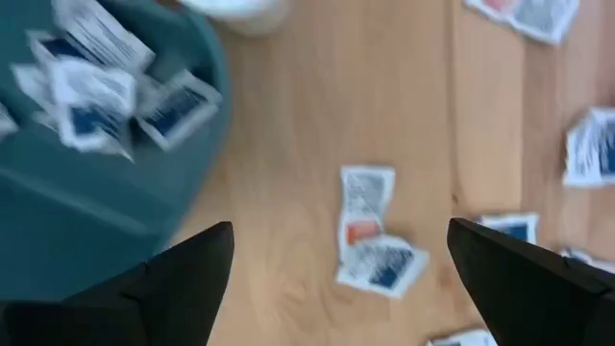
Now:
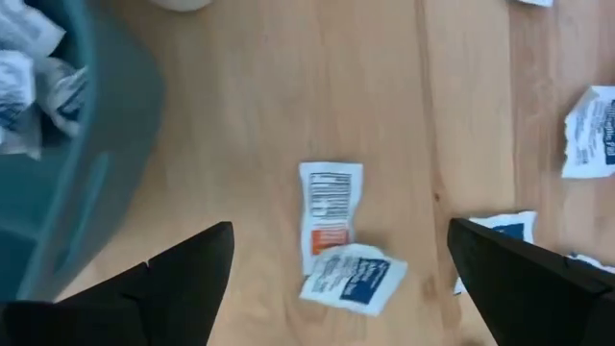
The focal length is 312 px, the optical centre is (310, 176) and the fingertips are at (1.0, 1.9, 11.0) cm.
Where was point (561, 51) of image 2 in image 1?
[567, 80]
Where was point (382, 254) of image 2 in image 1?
[407, 245]
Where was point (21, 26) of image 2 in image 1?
[124, 49]
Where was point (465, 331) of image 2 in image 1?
[473, 314]
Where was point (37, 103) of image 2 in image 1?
[132, 112]
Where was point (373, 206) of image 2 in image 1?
[401, 204]
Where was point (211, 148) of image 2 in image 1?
[267, 153]
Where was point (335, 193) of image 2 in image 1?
[369, 193]
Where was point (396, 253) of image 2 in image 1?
[419, 245]
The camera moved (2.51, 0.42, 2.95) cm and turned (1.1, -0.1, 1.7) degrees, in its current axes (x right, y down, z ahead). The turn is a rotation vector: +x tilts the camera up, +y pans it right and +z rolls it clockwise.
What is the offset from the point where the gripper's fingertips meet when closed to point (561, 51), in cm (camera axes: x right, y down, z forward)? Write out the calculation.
Match in image 1: (567, 80)
Lens distortion: small
Corrected for the turn = (567, 80) rotated by (-1.1, 0.1, -1.7) degrees = (564, 79)
Shift in y = 79 - 51 = 28 px
Pixels from centre = 79 - 176 = -97 px
Depth = (focal length × move down - pixels from centre × move ahead) / shift = (312 × 0.42 - (-97) × 2.95) / 28 = (131.04 - (-286.15)) / 28 = 417.19 / 28 = 14.9 cm
Right of the camera ≈ 12.2 cm
Down from the camera ≈ -6.0 cm
Offset = (right, down, depth) - fingertips = (12.2, -6.0, 14.9) - (1.0, 1.9, 11.0) = (11.2, -7.9, 3.9) cm
Between the fingers? no
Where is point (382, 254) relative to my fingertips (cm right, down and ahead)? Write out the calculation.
Match in image 1: (407, 245)
Lens distortion: small
Corrected for the turn = (407, 245) rotated by (-1.1, 0.1, -1.7) degrees = (410, 248)
Shift in x = 410 - 382 = 28 px
Pixels from centre = 410 - 310 = 100 px
Depth = (focal length × move right - pixels from centre × move ahead) / shift = (312 × 2.51 - 100 × 2.95) / 28 = (783.12 - 295) / 28 = 488.12 / 28 = 17.4 cm
Right of the camera = (x - centre x) × depth / focal length = (382 - 310) × 17.4 / 312 = 4.0 cm
Down from the camera = (y - centre y) × depth / focal length = (254 - 176) × 17.4 / 312 = 4.3 cm
Offset = (right, down, depth) - fingertips = (4.0, 4.3, 17.4) - (1.0, 1.9, 11.0) = (3.0, 2.4, 6.4) cm
Between the fingers? no
